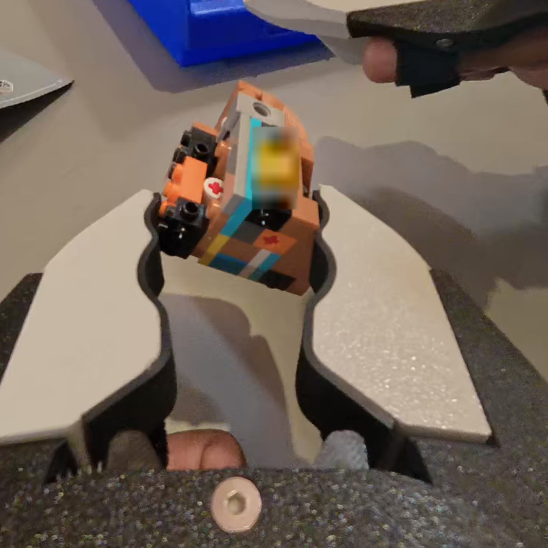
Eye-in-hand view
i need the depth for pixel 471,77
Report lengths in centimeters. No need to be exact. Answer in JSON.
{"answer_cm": 20}
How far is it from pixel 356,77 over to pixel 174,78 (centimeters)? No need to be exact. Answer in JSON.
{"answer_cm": 15}
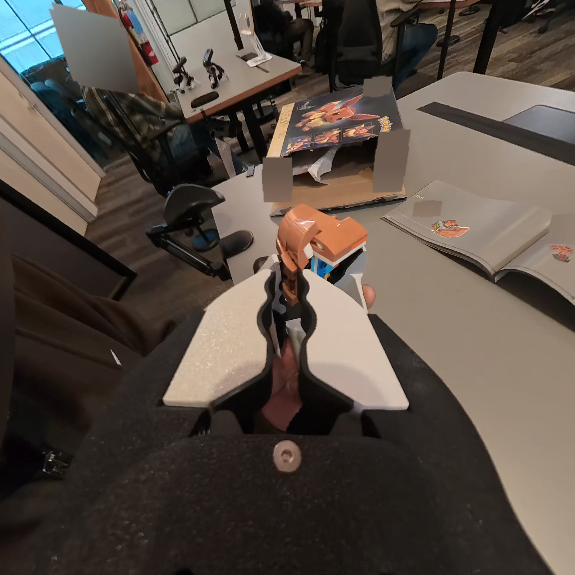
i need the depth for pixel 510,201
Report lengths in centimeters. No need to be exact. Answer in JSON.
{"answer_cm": 37}
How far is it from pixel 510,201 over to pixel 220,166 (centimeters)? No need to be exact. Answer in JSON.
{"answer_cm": 265}
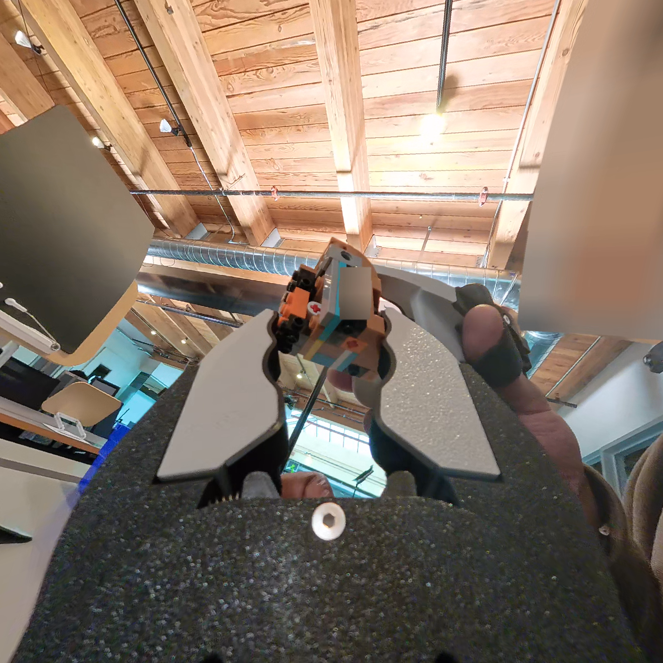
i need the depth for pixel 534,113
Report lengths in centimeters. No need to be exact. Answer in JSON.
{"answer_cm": 155}
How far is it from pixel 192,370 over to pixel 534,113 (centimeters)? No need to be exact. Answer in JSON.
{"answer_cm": 224}
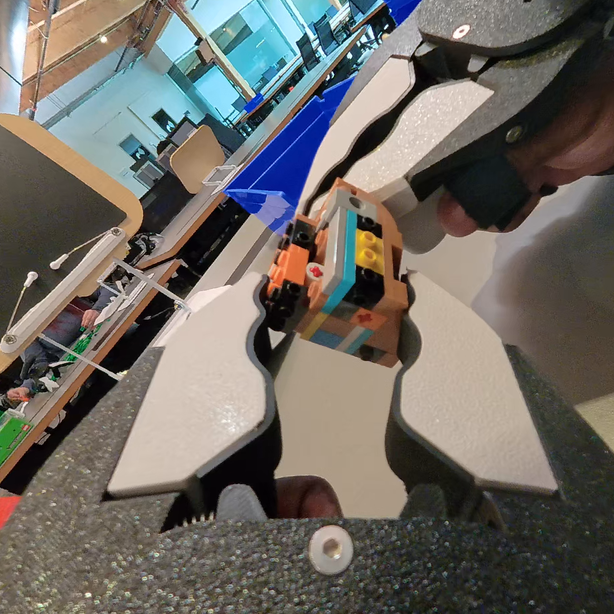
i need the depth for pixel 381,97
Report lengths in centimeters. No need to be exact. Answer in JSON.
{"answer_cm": 15}
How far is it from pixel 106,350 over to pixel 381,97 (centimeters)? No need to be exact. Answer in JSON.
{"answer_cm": 171}
